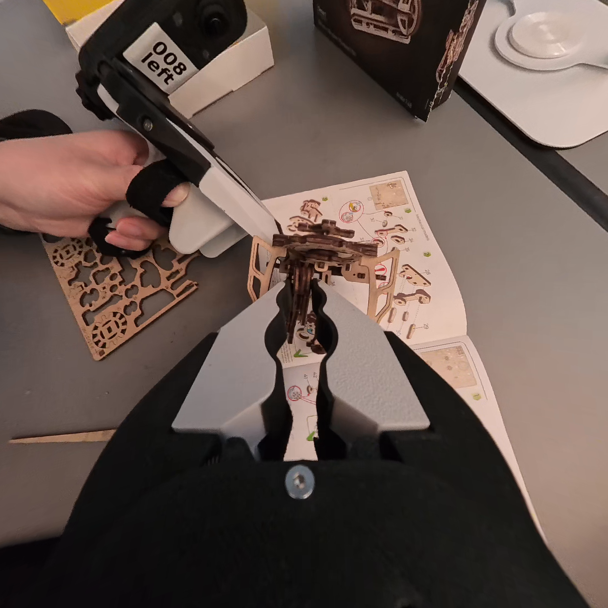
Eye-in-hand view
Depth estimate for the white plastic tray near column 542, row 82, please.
around 23.5 centimeters
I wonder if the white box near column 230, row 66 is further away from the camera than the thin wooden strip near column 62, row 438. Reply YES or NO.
YES
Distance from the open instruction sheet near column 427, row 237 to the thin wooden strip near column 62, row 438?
around 31.4 centimeters
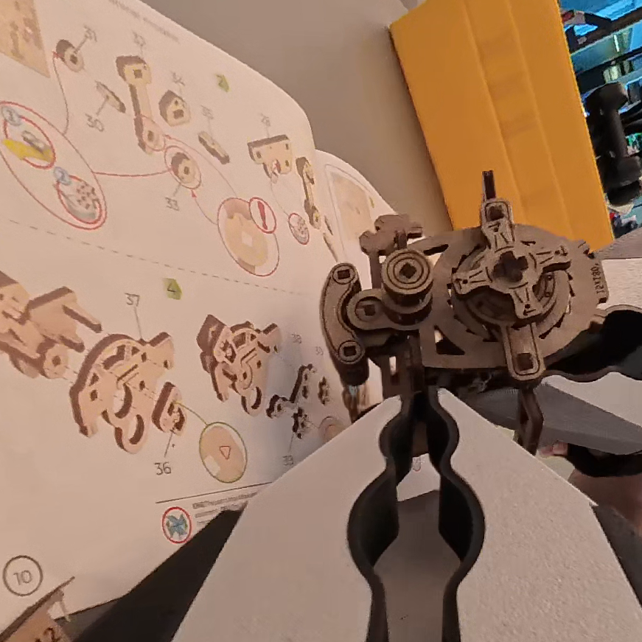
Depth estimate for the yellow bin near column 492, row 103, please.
around 40.5 centimeters
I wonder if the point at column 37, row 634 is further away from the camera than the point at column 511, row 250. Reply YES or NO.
NO
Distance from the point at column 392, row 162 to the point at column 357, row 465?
around 27.0 centimeters
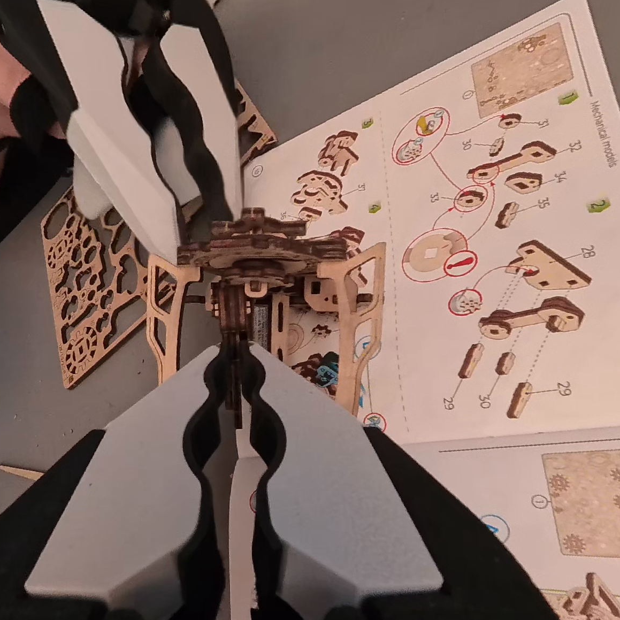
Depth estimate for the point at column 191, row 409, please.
around 9.6 centimeters
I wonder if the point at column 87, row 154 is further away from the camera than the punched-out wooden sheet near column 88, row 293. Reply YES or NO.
NO
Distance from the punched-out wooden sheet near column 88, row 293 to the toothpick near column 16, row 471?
around 12.0 centimeters
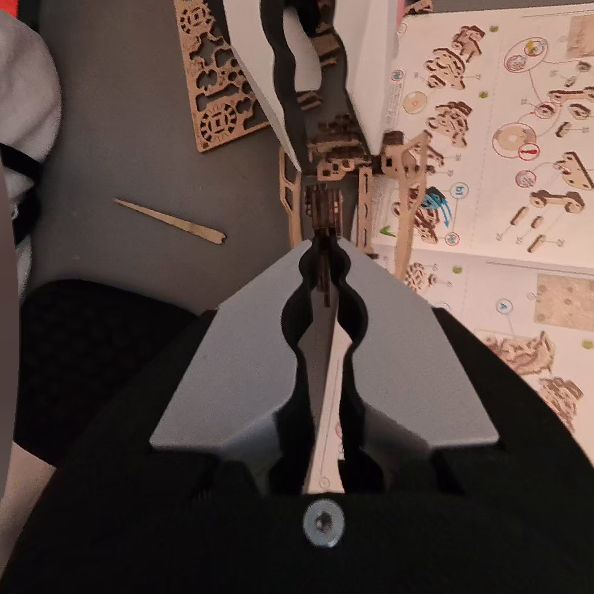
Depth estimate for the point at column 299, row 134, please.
around 16.2 centimeters
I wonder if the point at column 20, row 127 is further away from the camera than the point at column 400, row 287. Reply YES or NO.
YES
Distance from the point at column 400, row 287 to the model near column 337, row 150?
around 9.5 centimeters
